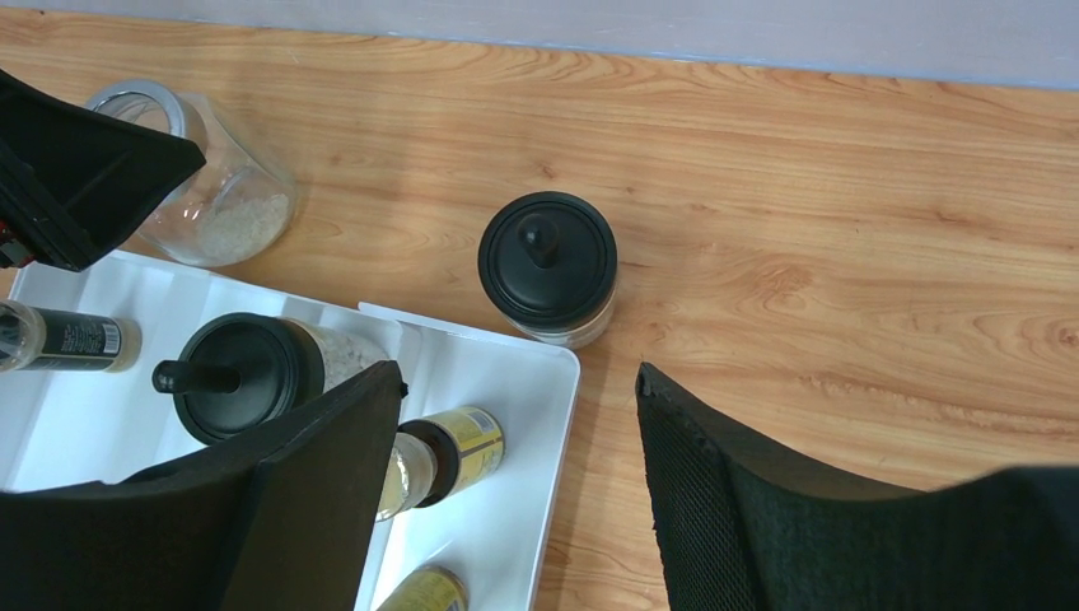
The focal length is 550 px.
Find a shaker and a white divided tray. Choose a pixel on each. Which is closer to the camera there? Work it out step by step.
Shaker: at (549, 253), depth ≈ 22.1 cm
White divided tray: at (92, 427), depth ≈ 37.0 cm
Compare the depths: 22.1 < 37.0
Answer: shaker
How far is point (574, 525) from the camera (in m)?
0.323
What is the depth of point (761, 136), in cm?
34.9
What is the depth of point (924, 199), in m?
0.330
